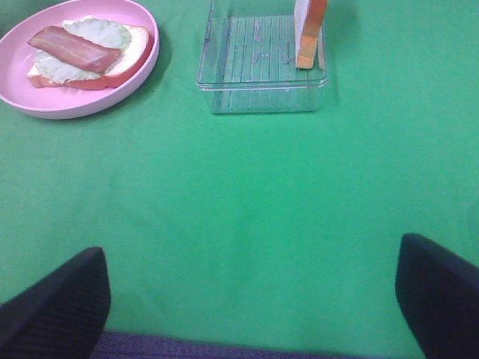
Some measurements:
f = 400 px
With the gripper as reference, the plate at [70, 108] sits to the left.
Looking down the gripper's axis, the fingertips are behind the plate at [70, 108] by 319 millimeters.
